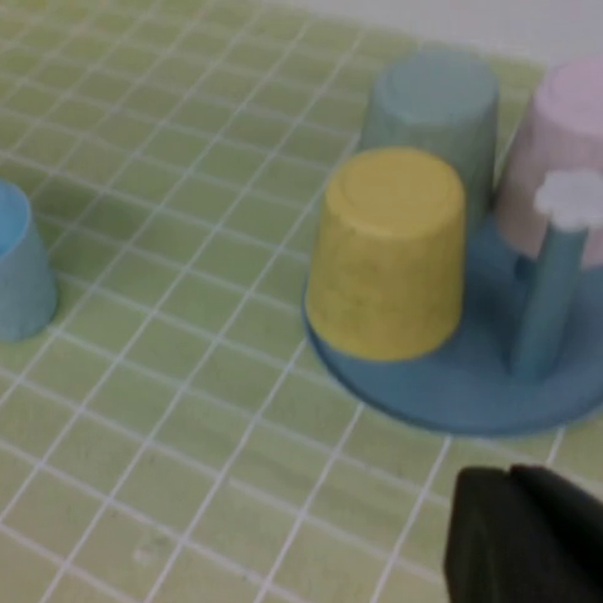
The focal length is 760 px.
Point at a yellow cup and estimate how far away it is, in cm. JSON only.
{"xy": [388, 260], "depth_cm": 33.8}
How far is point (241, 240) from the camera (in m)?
0.513
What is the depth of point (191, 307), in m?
0.473
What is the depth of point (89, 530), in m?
0.392
